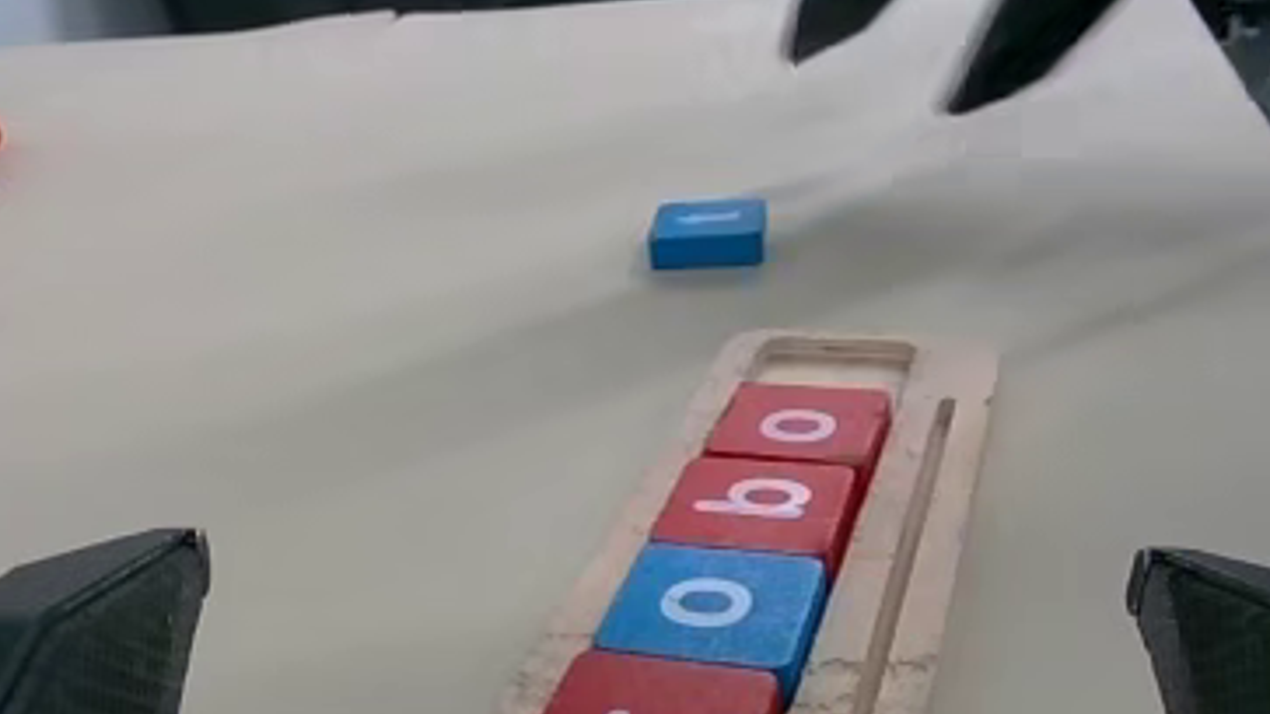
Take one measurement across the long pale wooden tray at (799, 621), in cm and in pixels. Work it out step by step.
True span ~ 5.7 cm
Endpoints: (582, 578), (939, 650)
Span in the image = sqrt((939 - 582)**2 + (650 - 578)**2) = 364 px
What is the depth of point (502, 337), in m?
0.332
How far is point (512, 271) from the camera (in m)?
0.373
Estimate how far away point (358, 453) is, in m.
0.285
